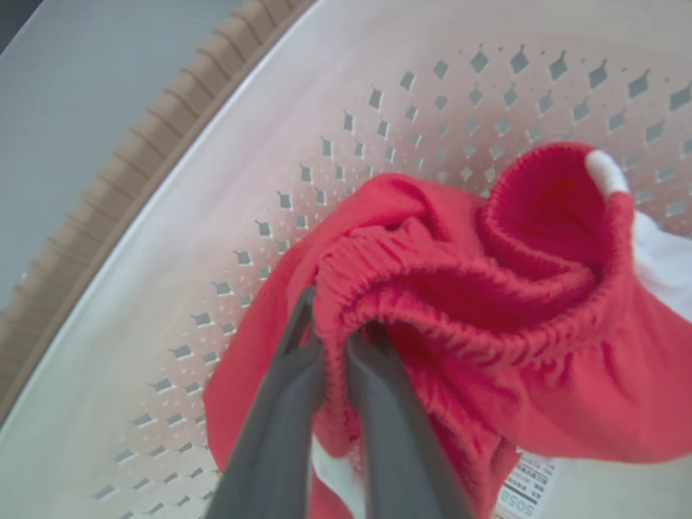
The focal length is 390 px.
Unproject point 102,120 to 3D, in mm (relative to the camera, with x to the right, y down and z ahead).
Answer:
(-213, -122, 326)

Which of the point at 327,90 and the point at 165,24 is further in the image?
the point at 165,24

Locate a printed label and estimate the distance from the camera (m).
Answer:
[528,487], 0.180 m

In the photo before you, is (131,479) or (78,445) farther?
(131,479)

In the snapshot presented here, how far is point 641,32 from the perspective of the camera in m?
0.091

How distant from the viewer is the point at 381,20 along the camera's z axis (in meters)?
0.112

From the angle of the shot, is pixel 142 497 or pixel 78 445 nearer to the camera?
pixel 78 445

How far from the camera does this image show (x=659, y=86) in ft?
0.324

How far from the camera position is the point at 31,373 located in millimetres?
102

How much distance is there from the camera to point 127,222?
0.349 feet

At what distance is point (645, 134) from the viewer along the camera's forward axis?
11.2 cm

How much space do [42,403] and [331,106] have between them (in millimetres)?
127

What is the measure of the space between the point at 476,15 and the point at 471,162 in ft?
0.200

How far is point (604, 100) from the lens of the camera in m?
0.112

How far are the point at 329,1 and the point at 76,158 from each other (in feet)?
1.014

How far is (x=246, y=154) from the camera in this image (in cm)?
12.4

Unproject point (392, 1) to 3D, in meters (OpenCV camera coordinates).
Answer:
(0.013, -0.074, 0.107)

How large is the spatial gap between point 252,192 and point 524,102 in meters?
0.097
